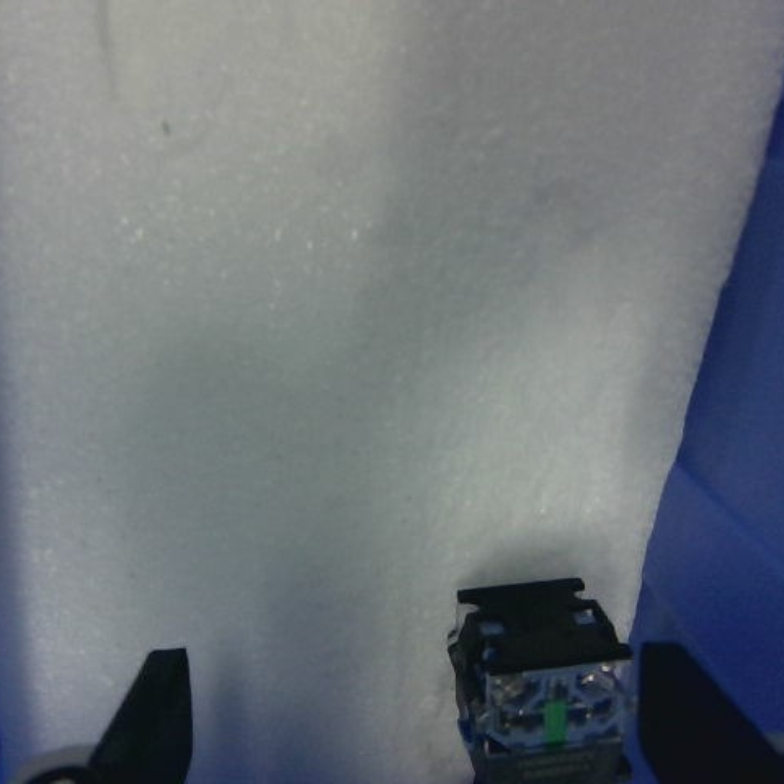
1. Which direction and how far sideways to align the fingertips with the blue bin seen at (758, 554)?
Right 8.6 cm.
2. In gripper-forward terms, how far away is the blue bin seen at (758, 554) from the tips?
Approx. 2.6 cm.
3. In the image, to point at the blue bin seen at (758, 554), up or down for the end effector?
Up.
